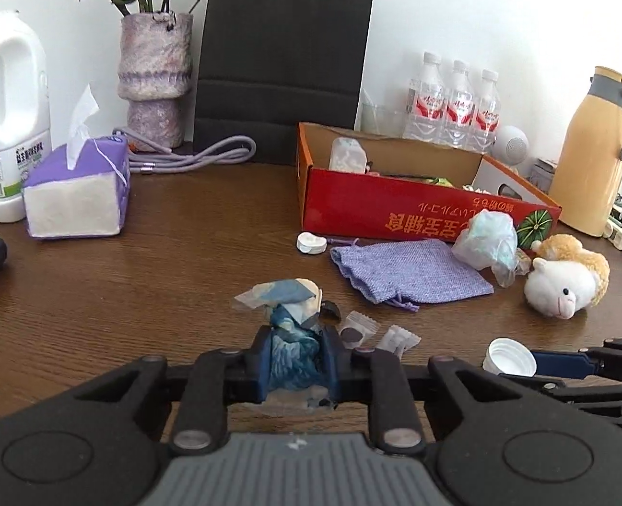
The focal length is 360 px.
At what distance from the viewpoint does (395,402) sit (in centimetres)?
7.4

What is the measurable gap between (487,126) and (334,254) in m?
0.48

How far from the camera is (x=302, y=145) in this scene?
1.314 ft

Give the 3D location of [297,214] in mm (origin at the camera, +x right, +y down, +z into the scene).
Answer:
(-15, -44, 409)

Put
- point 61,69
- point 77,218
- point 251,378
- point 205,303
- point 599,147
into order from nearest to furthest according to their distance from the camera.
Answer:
1. point 251,378
2. point 205,303
3. point 77,218
4. point 599,147
5. point 61,69

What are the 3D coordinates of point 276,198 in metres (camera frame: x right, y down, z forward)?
(-0.042, -0.067, 0.443)

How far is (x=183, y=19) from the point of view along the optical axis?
1.517 feet

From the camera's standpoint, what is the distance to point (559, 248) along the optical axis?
0.33 metres

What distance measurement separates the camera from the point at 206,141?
0.54 m

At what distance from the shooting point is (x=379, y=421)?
0.220ft

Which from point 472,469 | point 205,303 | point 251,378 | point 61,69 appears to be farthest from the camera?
point 61,69

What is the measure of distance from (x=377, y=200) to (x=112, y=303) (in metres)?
0.26

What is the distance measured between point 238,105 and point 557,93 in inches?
27.20

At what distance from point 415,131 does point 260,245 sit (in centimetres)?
41.8

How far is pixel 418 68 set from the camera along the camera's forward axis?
0.60 metres

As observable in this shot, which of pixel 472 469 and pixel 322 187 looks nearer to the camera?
pixel 472 469

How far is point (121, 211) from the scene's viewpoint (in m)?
0.32

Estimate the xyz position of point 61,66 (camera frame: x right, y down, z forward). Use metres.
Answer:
(-0.513, -0.383, 0.532)

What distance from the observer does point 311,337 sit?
0.445 feet

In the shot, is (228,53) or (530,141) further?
(530,141)

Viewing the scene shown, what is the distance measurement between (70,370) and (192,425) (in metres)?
0.18

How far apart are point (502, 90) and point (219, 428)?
30.86 inches

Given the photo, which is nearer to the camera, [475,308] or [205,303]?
[205,303]
